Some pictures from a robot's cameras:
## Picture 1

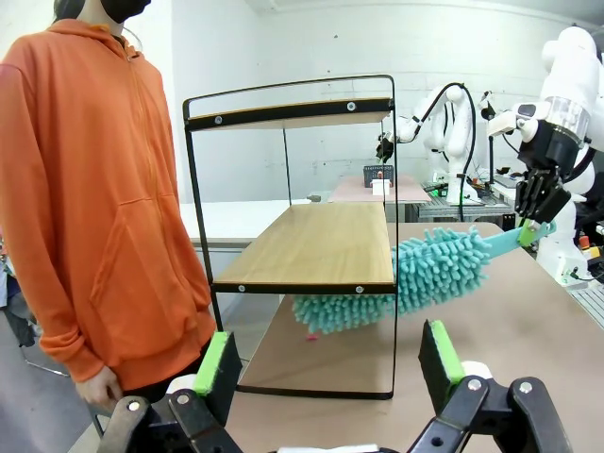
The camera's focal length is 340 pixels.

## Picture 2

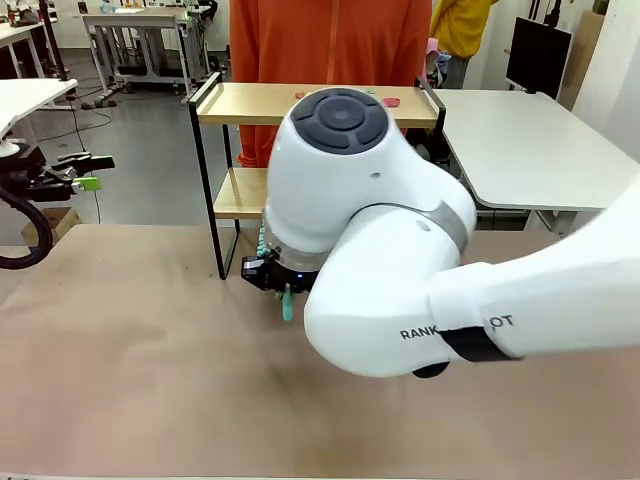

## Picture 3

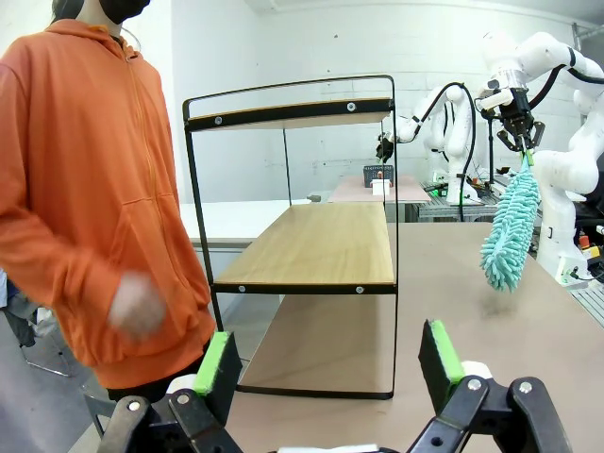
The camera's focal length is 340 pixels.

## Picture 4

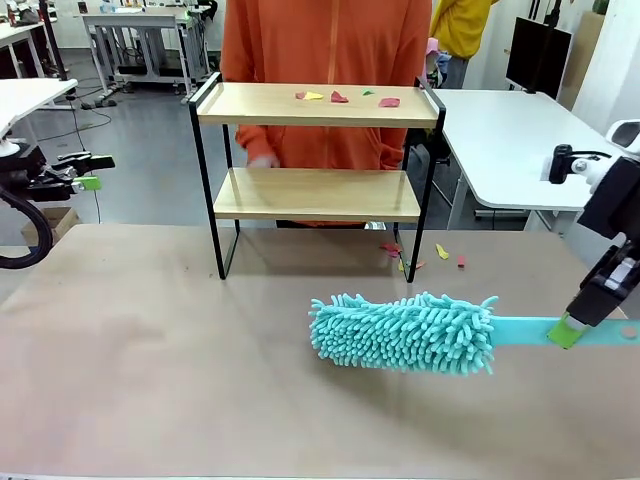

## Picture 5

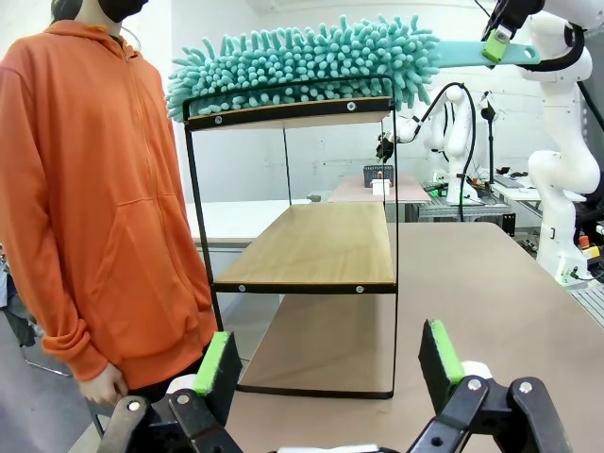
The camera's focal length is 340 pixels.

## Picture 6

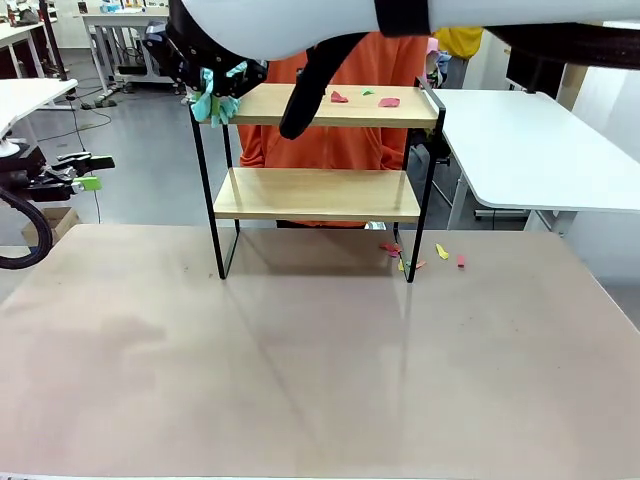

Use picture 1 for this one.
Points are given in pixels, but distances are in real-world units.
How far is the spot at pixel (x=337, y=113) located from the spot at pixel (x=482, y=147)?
roughly 307.8 centimeters

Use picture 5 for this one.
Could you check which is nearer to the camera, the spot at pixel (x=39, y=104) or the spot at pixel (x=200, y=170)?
the spot at pixel (x=39, y=104)

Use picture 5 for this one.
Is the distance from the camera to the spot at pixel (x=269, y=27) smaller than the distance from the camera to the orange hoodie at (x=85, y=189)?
nope

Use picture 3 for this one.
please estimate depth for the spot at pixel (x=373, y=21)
roughly 295.8 centimeters

